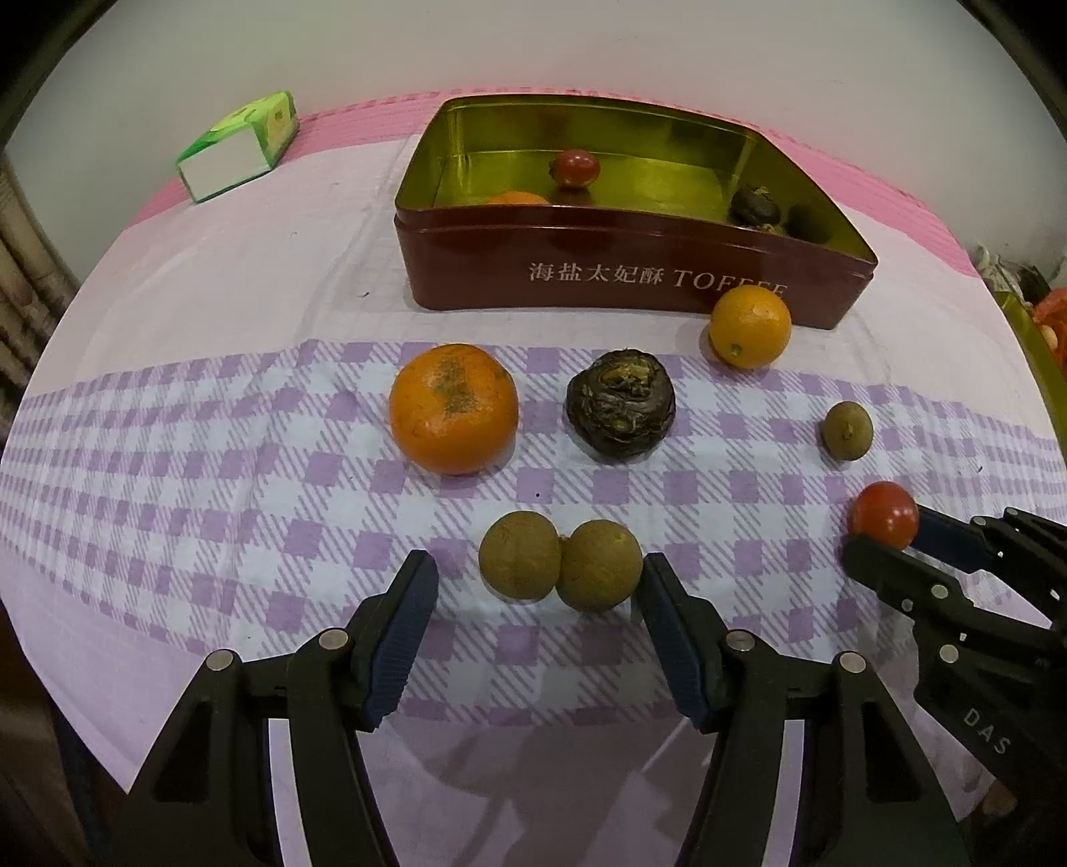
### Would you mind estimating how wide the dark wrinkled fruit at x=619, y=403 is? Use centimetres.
~3.7 cm

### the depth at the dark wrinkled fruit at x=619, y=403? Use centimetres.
~12.8 cm

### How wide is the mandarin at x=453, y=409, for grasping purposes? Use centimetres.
~4.0 cm

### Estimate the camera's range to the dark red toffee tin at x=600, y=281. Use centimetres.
~15.9 cm

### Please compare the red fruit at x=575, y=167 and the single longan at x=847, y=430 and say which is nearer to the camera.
the single longan

